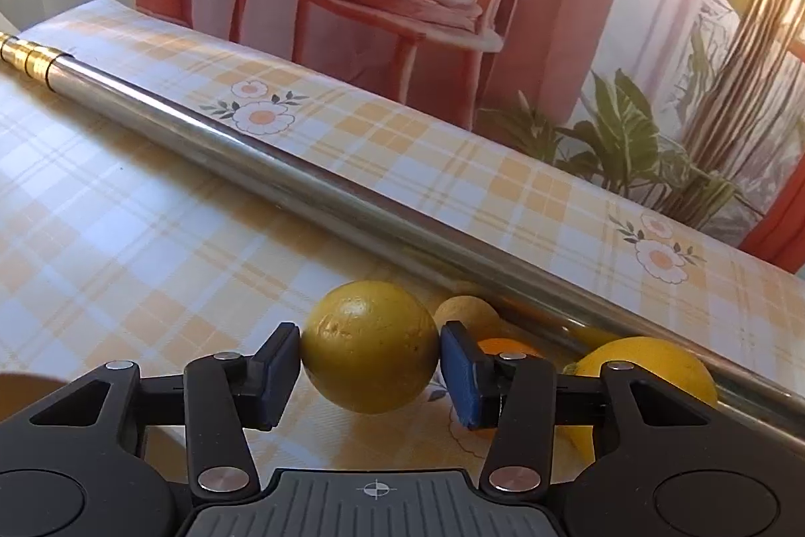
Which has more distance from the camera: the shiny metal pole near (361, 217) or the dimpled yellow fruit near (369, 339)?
The shiny metal pole
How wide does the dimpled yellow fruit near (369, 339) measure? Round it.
Roughly 4 centimeters
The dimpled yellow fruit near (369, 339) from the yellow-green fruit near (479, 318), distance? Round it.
Roughly 7 centimeters
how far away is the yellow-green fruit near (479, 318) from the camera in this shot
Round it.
Roughly 19 centimeters
